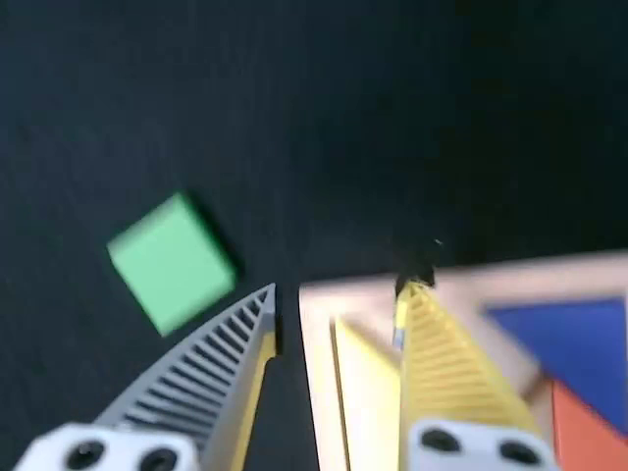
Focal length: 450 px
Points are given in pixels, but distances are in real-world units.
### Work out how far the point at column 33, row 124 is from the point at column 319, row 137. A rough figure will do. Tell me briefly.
Around 110 mm.

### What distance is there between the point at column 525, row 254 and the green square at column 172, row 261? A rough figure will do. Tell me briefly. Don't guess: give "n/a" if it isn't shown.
They're about 122 mm apart.

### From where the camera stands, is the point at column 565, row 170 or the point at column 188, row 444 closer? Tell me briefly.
Should be the point at column 188, row 444.

